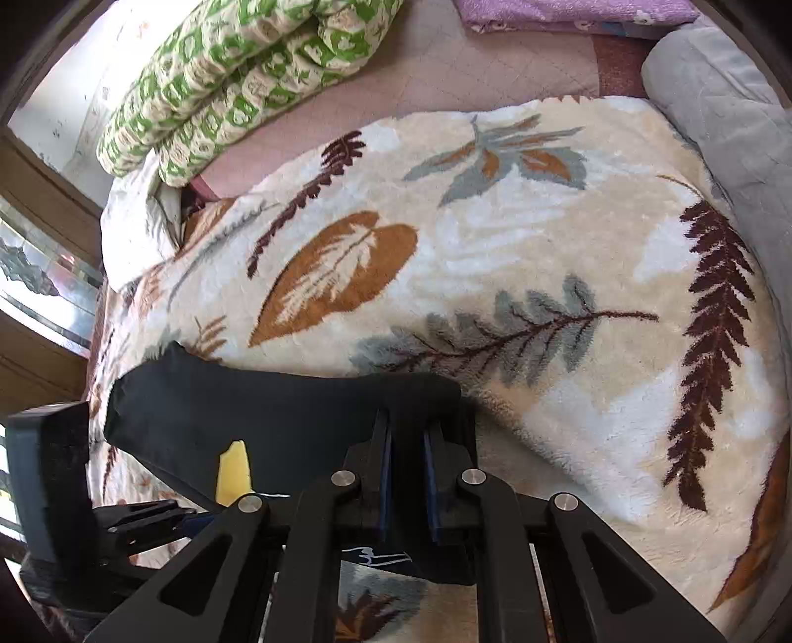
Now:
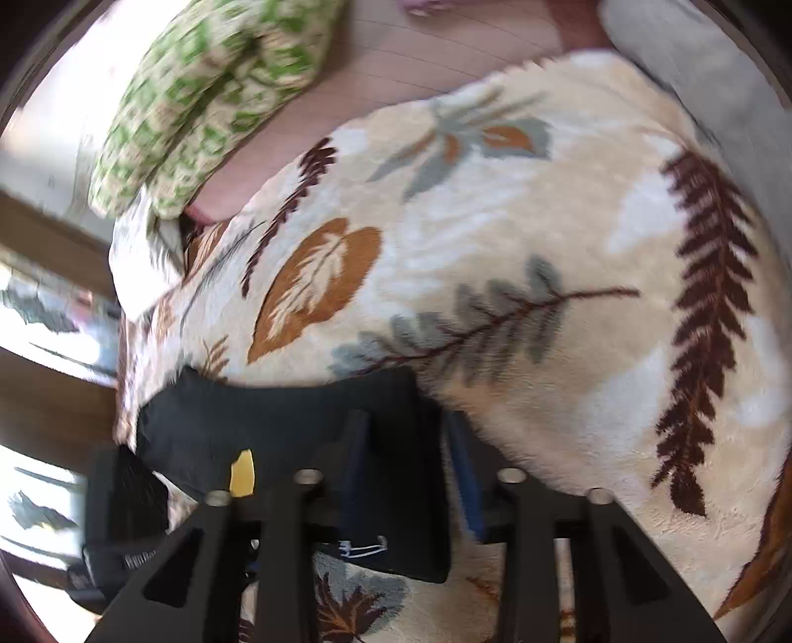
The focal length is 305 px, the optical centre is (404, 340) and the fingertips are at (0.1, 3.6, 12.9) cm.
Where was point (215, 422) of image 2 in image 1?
[204, 406]
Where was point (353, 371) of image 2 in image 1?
[380, 365]
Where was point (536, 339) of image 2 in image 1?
[571, 348]
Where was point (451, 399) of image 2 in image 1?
[491, 397]
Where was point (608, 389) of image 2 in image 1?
[631, 398]
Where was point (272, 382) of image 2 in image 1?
[278, 369]
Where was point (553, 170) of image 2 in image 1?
[587, 200]
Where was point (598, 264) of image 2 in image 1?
[625, 289]
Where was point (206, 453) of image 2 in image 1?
[189, 439]
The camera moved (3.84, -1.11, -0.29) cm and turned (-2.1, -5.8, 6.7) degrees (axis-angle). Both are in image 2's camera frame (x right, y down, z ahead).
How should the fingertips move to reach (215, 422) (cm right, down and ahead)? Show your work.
Match in image 1: (204, 406)
Lens distortion: too large to triangulate
Estimated depth: about 24.8 cm
Right of the camera: about -18.4 cm
Down from the camera: about 8.0 cm
Offset = (right, down, depth) - fingertips = (-18.4, 8.0, 24.8) - (0.1, 3.6, 12.9) = (-18.5, 4.4, 11.9) cm
Between the fingers? no
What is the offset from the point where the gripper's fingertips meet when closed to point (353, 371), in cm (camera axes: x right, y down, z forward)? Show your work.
Match in image 1: (380, 365)
Lens distortion: small
Without the rotation = (380, 365) rotated by (2.1, 5.8, -6.7) degrees = (413, 355)
Shift in x = 413 - 353 = 60 px
Pixels from centre = 413 - 404 = 9 px
Depth = (focal length * move right - pixels from centre * move ahead) / shift = (305 * 3.84 - 9 * (-0.29)) / 60 = (1171.2 - (-2.61)) / 60 = 1173.81 / 60 = 19.6 cm
Right of the camera = (x - centre x) * depth / focal length = (353 - 404) * 19.6 / 305 = -3.3 cm
Down from the camera = (y - centre y) * depth / focal length = (371 - 340) * 19.6 / 305 = 2.0 cm
Offset = (right, down, depth) - fingertips = (-3.3, 2.0, 19.6) - (0.1, 3.6, 12.9) = (-3.4, -1.6, 6.7) cm
Between the fingers? no
